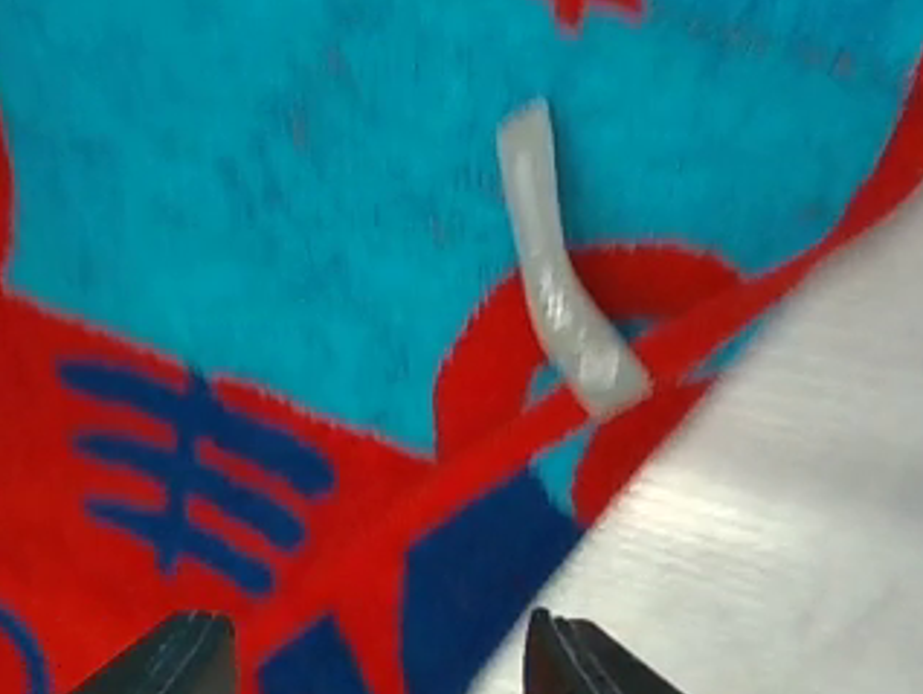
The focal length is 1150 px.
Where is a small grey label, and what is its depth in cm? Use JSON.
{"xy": [581, 344], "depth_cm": 22.1}
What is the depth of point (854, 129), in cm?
19.9
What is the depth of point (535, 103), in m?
0.22
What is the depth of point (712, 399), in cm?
22.0
